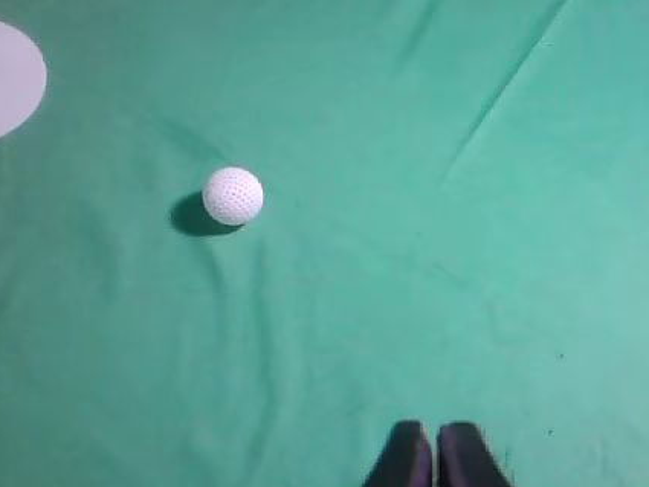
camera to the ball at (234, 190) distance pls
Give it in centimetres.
Estimated at 51.7 centimetres.
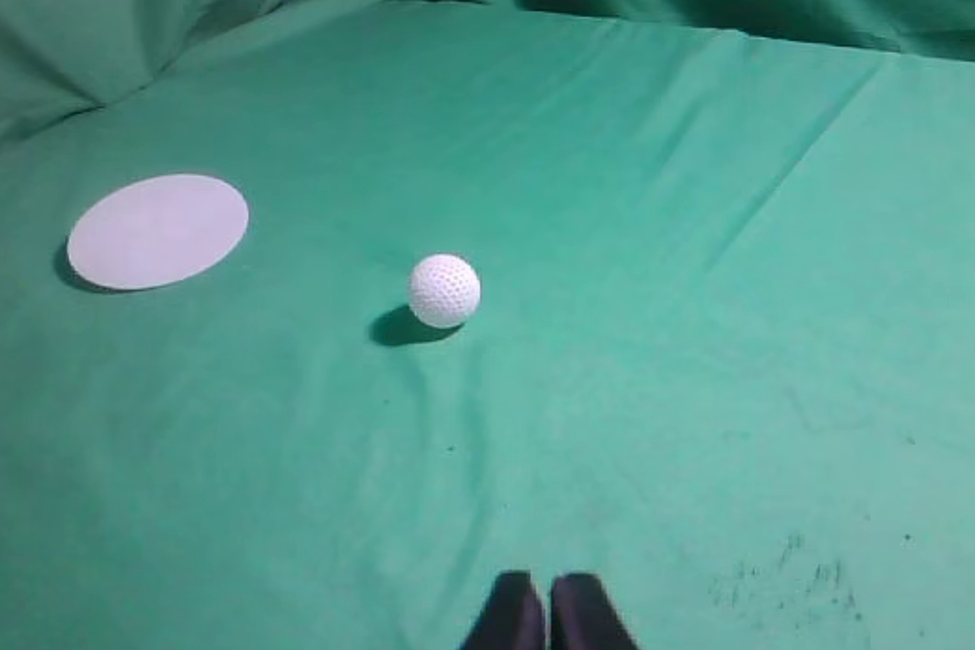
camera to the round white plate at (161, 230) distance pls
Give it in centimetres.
Estimated at 65.0 centimetres.
